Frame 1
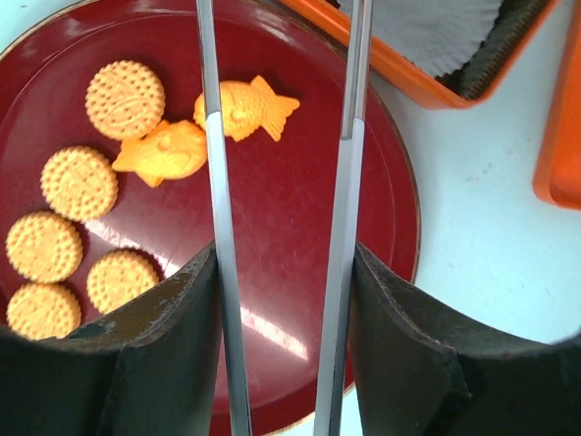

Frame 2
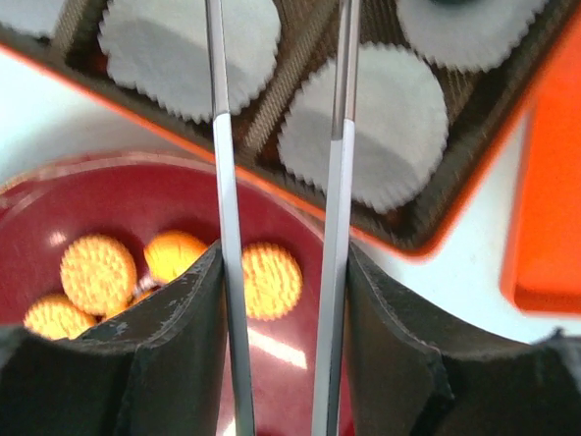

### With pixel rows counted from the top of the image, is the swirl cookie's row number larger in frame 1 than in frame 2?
no

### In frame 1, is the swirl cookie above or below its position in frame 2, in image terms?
above

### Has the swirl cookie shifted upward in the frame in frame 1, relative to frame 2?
yes

